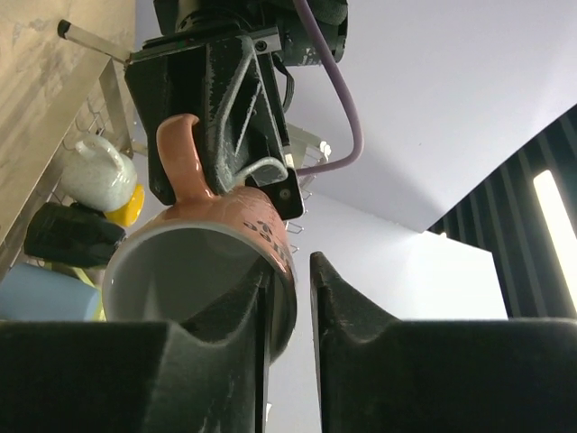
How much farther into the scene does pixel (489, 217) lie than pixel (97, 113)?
~246.2 centimeters
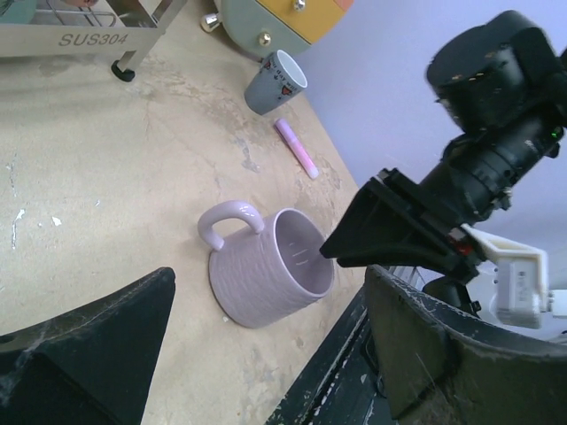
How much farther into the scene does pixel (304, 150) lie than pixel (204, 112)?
~14.7 centimeters
